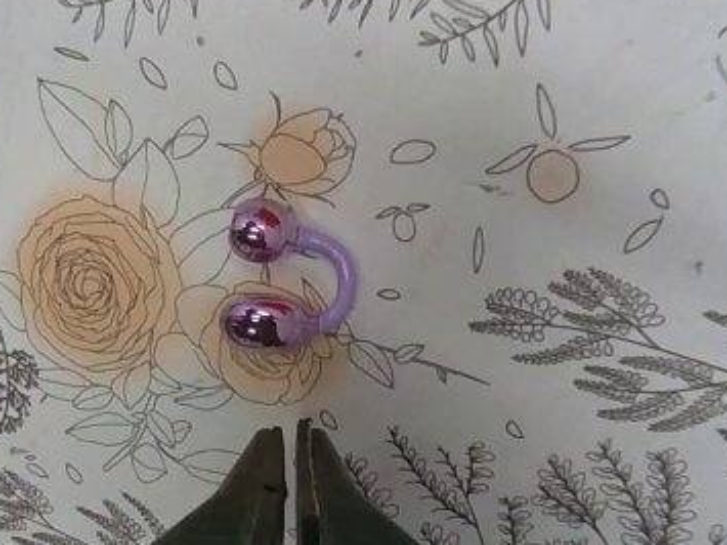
Say the depth of point (302,244). Roughly 6.3 in.
Tell me the distance from the viewpoint to point (639,205). About 5.8 in from the camera.
Checking: how far is point (615,68) from point (525,304)? It's about 1.7 in.
